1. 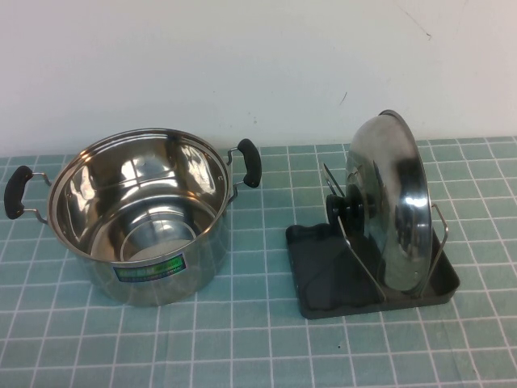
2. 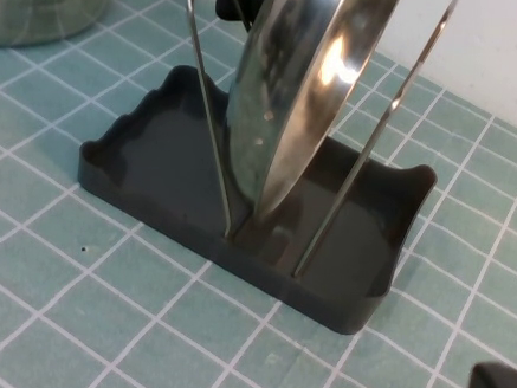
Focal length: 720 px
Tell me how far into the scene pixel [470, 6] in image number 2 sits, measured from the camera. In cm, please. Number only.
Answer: 62.1
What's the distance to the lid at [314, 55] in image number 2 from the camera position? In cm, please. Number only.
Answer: 30.3
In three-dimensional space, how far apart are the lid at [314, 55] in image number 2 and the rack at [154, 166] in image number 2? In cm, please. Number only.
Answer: 19.5
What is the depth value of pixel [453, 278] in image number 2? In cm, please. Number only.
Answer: 47.9
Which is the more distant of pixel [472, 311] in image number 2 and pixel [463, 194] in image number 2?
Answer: pixel [463, 194] in image number 2
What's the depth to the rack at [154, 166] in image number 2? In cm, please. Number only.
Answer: 47.0
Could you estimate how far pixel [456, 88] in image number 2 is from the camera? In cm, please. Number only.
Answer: 65.9
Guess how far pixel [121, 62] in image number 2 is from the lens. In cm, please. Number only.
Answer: 54.6
